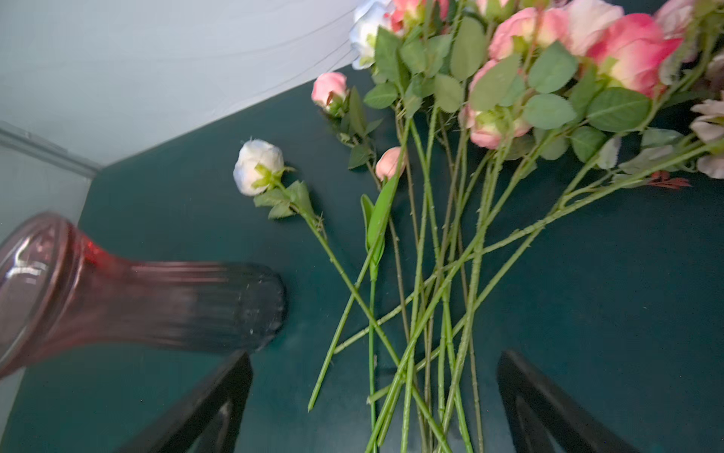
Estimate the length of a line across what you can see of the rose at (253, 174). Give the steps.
Physical size ≈ 7.9 cm
Endpoints: (244, 194), (269, 143)
Size in the image = sqrt((269 - 244)^2 + (194 - 143)^2) = 57 px
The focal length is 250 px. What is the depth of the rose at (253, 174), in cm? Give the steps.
Distance from the camera = focal length * physical size / size in the image = 250 * 7.9 / 57 = 34.6 cm
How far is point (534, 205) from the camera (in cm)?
26.8
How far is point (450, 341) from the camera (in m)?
0.24
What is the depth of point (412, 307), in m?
0.25
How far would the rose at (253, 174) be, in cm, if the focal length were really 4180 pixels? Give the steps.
Distance from the camera = focal length * physical size / size in the image = 4180 * 7.9 / 57 = 579.3 cm
